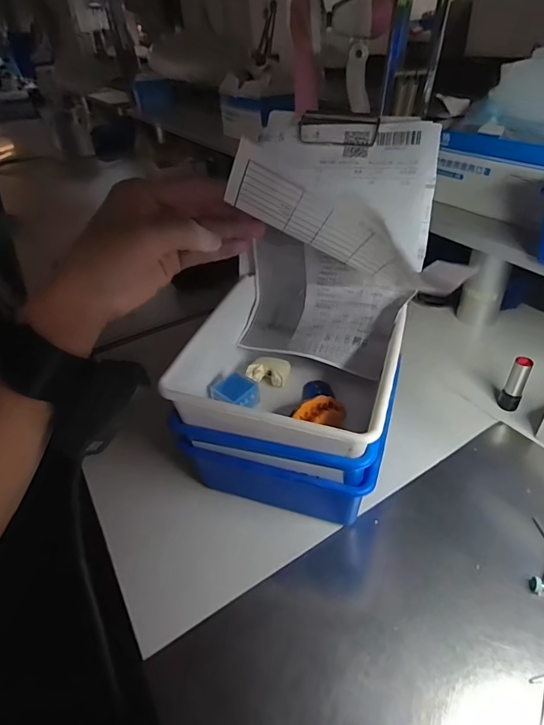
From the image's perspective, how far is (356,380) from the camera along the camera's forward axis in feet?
1.231

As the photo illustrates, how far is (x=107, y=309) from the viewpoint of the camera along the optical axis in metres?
0.286

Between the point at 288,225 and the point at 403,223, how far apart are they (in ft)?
0.386

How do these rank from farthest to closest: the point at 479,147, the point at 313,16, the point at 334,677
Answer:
the point at 313,16 → the point at 479,147 → the point at 334,677

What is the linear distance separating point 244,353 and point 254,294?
62mm

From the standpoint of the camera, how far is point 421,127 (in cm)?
31.7

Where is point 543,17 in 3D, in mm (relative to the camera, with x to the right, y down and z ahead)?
(1043, -1330, 1578)

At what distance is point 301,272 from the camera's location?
1.274ft

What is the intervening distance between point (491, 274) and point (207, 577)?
0.450 m

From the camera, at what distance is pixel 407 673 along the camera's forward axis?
10.25 inches

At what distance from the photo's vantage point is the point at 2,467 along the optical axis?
27.5 centimetres

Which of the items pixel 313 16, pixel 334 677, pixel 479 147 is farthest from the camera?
pixel 313 16

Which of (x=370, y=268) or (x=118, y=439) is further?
(x=118, y=439)

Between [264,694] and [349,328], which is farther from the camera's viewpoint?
[349,328]

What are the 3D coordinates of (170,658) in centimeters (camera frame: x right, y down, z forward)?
(-6.6, 19.2, 28.0)

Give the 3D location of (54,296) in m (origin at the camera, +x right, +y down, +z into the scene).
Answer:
(-0.133, -0.041, 0.264)

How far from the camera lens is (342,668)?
10.47 inches

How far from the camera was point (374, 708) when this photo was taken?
24.8 centimetres

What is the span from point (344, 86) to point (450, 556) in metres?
0.599

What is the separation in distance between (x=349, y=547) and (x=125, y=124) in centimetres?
175.0

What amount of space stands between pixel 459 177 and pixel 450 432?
289mm

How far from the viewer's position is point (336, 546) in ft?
1.093
